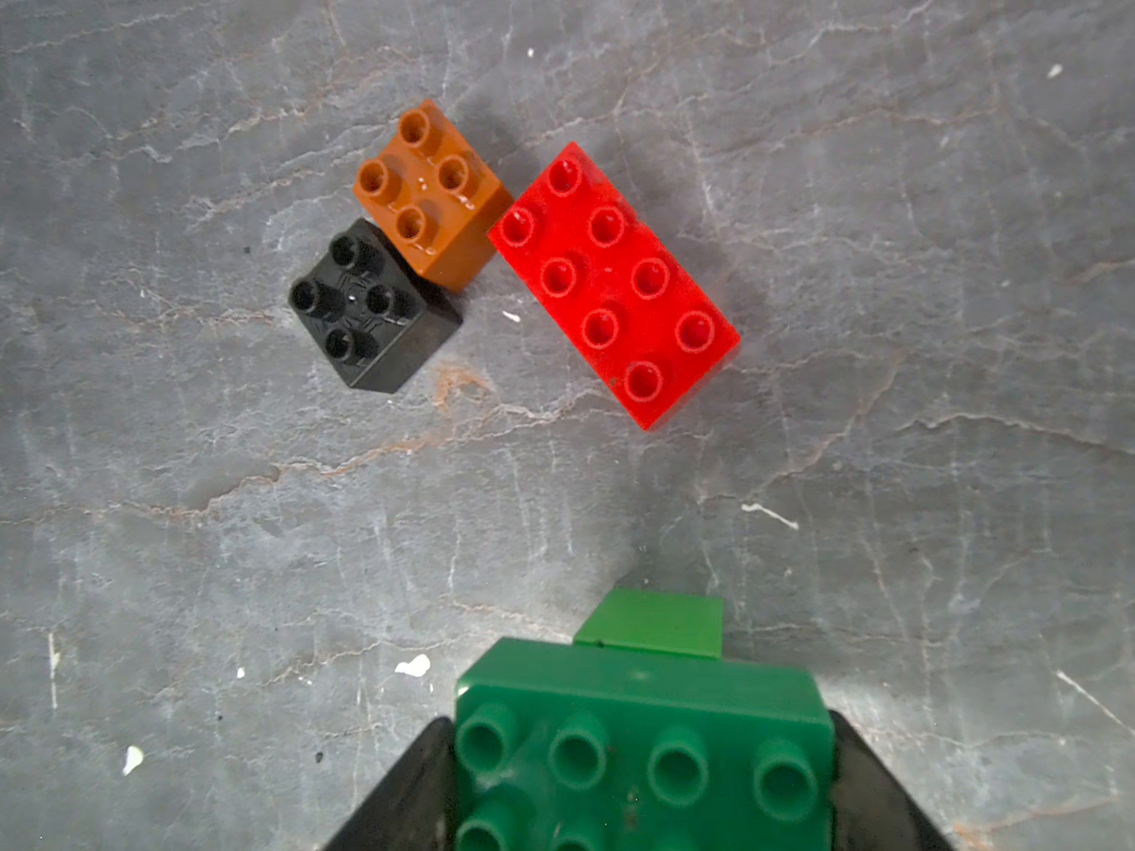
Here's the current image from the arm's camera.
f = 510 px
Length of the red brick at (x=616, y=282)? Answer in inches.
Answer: 2.5 inches
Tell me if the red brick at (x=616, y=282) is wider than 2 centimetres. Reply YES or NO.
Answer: YES
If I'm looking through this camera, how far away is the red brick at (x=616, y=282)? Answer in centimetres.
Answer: 12.6 centimetres
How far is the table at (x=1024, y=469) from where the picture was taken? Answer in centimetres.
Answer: 12.7 centimetres
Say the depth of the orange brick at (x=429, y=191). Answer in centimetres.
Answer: 13.5 centimetres
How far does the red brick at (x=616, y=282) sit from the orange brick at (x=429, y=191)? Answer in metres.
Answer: 0.057 metres
